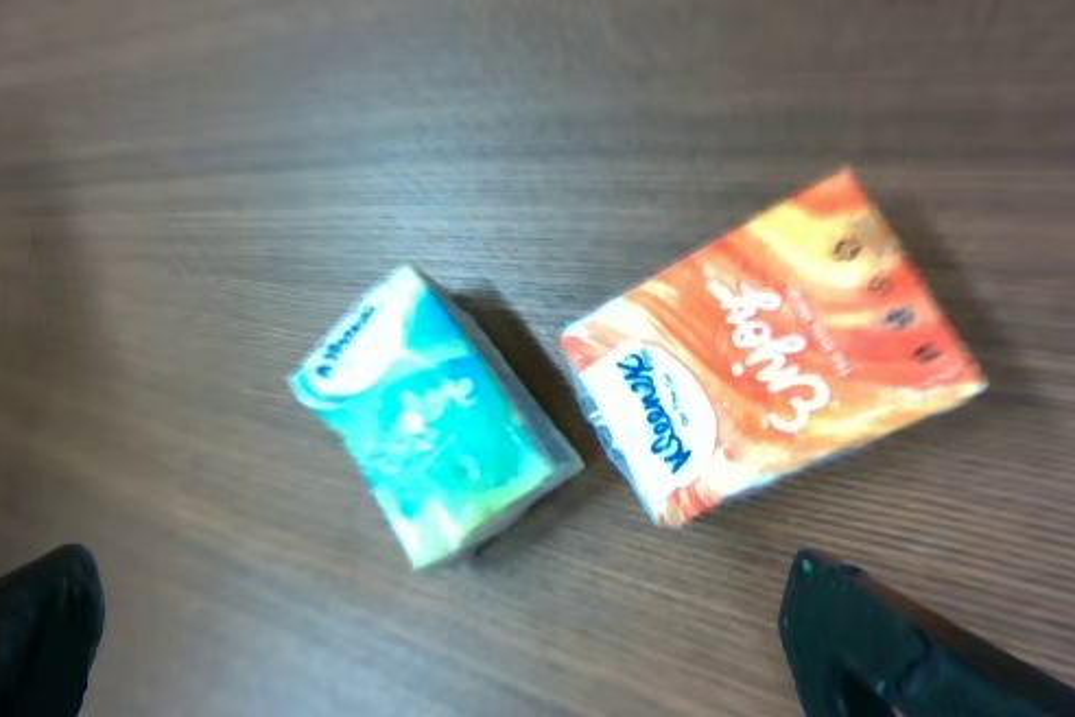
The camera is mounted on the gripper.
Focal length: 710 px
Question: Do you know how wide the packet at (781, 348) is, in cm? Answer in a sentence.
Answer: The estimated width of the packet at (781, 348) is 5.1 centimetres.

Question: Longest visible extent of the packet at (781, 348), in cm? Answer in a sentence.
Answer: The maximum extent of the packet at (781, 348) is roughly 7.3 centimetres.

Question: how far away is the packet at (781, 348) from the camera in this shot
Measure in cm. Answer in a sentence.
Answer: The camera's distance to the packet at (781, 348) comes out to 14.9 centimetres.

